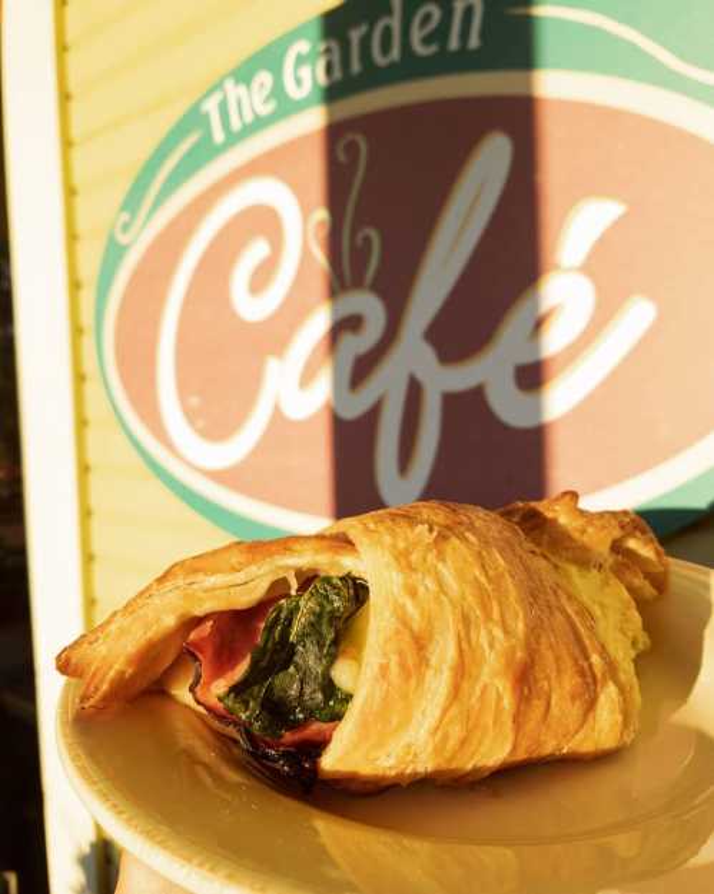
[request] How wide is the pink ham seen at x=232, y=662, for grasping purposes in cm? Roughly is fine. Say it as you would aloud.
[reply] four centimetres
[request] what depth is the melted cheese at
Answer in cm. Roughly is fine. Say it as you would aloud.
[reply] thirty-three centimetres
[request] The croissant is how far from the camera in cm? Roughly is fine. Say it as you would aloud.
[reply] thirty-two centimetres
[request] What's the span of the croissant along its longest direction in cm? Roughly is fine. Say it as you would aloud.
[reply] fifteen centimetres
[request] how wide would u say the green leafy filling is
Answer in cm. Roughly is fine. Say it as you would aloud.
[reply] three centimetres
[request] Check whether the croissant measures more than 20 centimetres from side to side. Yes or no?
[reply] no
